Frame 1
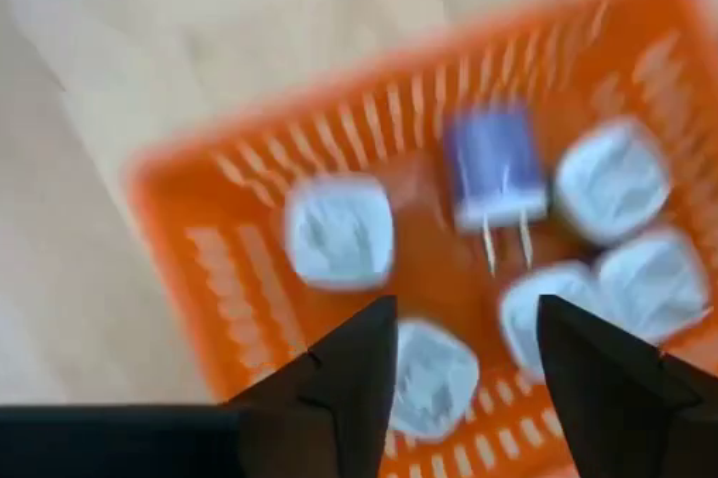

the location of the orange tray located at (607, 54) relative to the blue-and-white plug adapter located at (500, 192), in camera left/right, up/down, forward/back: 3.6 cm right, 4.5 cm up and 0.8 cm forward
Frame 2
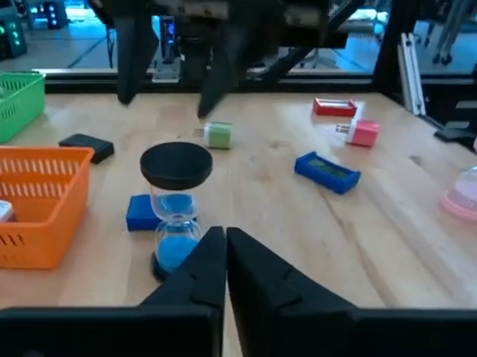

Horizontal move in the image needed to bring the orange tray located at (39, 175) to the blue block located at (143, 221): right.
